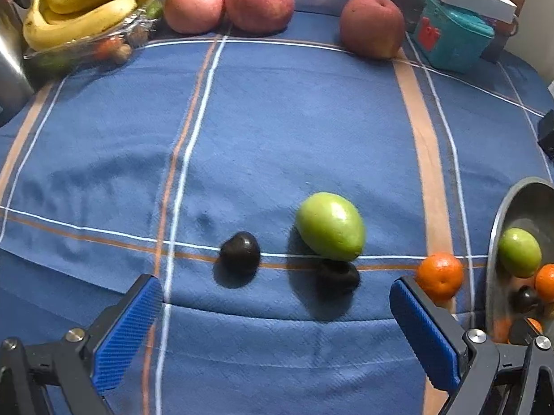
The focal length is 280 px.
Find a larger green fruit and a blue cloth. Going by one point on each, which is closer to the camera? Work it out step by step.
Larger green fruit: at (330, 225), depth: about 15.4 cm
Blue cloth: at (269, 122), depth: about 22.4 cm
Comparison: 15.4 < 22.4
Answer: larger green fruit
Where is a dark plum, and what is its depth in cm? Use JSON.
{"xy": [338, 275], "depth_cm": 16.2}
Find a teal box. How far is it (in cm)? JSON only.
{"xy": [454, 37], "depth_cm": 22.7}
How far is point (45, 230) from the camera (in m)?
0.18
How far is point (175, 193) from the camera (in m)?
0.20
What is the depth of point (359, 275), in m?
0.16
